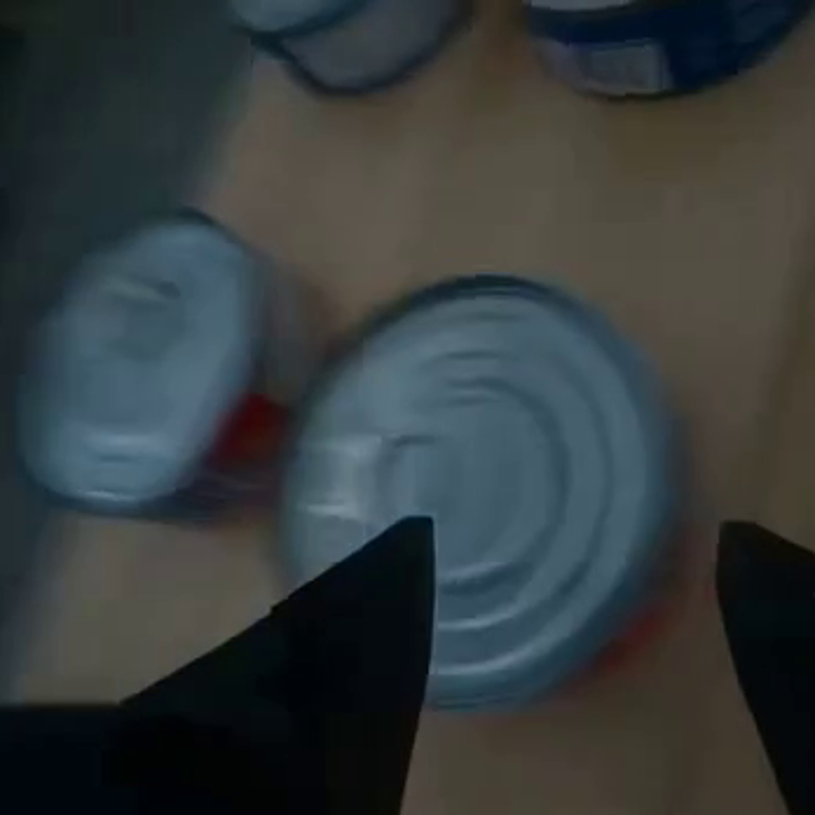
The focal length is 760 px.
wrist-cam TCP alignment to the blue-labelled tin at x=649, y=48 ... 1.9 cm right, 7.8 cm up.
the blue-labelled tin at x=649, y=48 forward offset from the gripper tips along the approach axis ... 9.4 cm.
